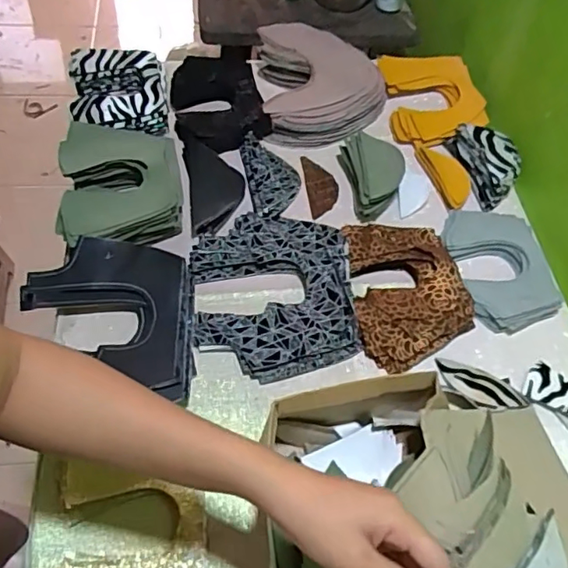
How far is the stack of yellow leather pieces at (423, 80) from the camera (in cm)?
85.5
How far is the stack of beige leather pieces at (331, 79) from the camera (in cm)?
83.5
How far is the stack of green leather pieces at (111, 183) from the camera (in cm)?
70.8
